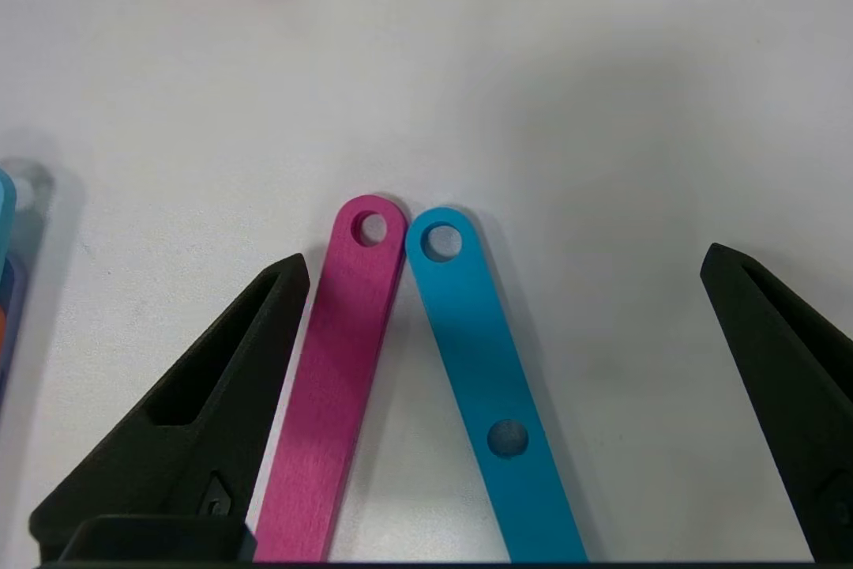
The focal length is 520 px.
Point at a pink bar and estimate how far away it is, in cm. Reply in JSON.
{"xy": [360, 273], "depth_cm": 12.9}
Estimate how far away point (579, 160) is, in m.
0.133
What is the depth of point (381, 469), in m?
0.133
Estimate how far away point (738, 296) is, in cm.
10.6
